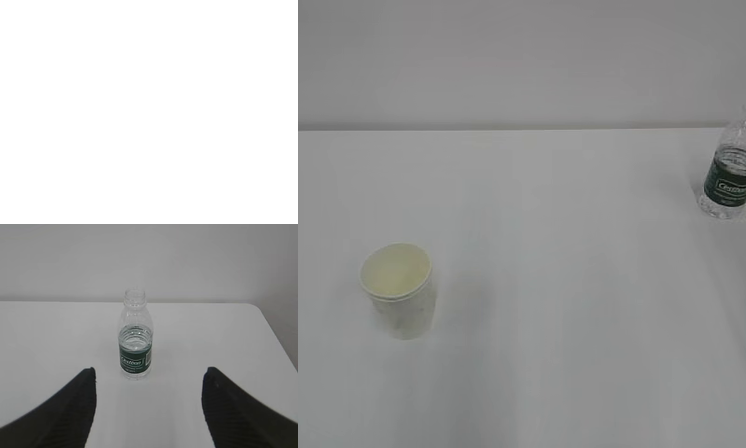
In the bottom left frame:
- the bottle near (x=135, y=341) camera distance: 36.9cm
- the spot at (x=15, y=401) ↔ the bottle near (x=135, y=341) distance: 22.7cm
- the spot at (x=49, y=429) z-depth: 6.8cm
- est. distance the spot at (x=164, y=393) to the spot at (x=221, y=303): 34.7cm
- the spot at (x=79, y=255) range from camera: 52.9cm
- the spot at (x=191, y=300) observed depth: 63.6cm
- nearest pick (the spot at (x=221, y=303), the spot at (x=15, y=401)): The spot at (x=15, y=401)
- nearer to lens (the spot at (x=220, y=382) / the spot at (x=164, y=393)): The spot at (x=220, y=382)
